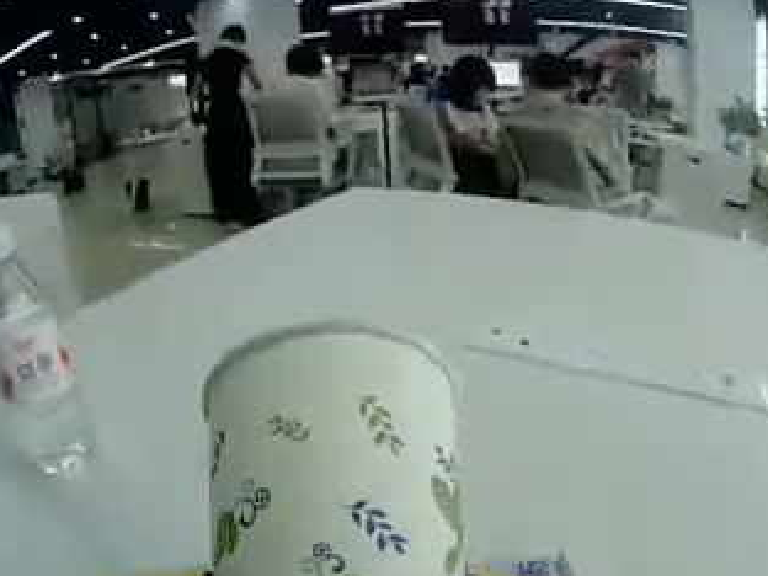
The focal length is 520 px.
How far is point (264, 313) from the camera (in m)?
0.556
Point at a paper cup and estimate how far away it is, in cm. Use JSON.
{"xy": [336, 523], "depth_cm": 9.7}
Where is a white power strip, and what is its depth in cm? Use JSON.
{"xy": [734, 390], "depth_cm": 35.7}
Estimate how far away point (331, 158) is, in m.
2.779
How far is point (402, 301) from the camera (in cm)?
55.6
